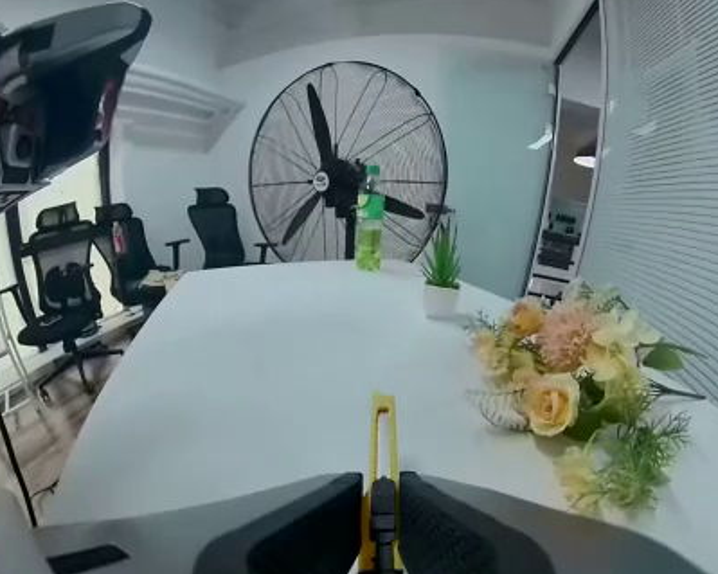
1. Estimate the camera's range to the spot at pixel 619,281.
773 mm.
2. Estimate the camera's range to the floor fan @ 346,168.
932 mm.
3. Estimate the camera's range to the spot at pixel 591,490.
94 mm.
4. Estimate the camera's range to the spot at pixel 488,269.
2150 mm.
